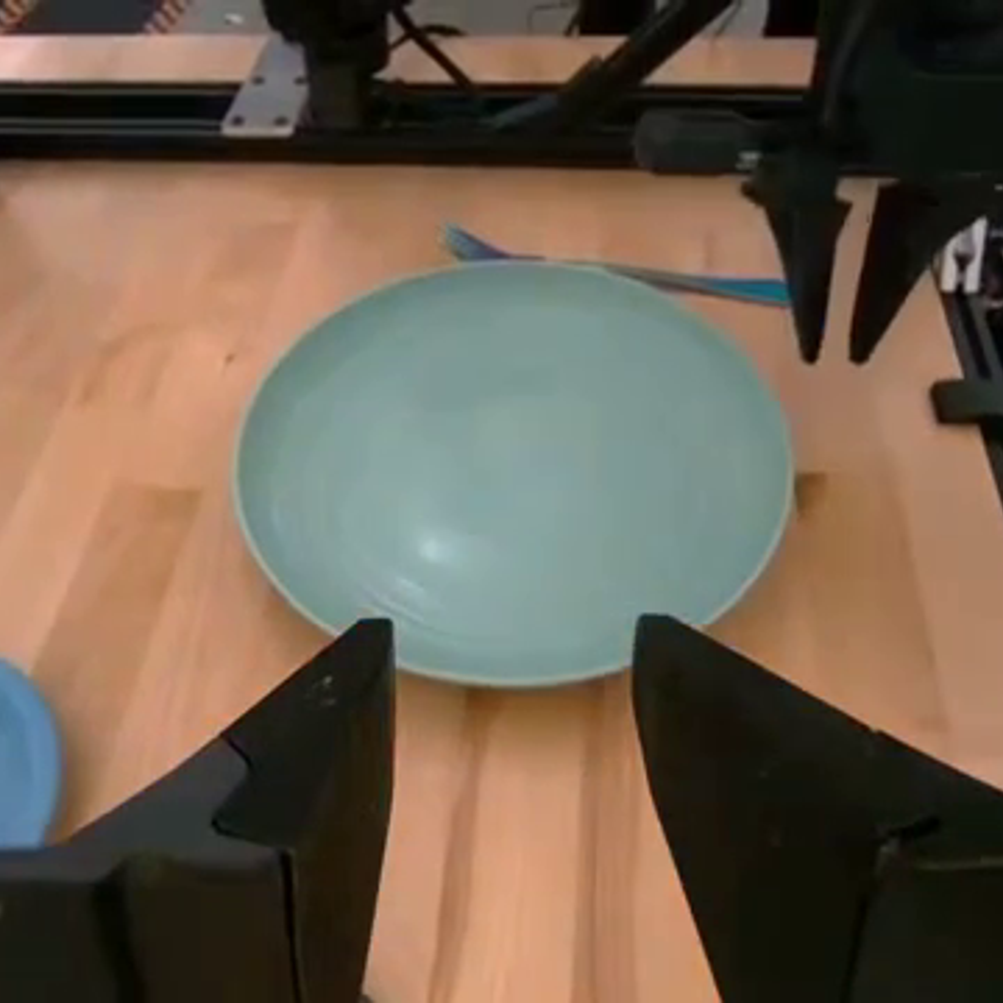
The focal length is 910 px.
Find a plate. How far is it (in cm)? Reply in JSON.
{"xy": [514, 472], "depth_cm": 43.2}
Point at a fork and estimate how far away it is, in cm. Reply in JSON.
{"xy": [753, 291], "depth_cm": 49.9}
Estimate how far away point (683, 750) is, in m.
0.090
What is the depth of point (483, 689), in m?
0.367
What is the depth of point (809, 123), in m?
0.325
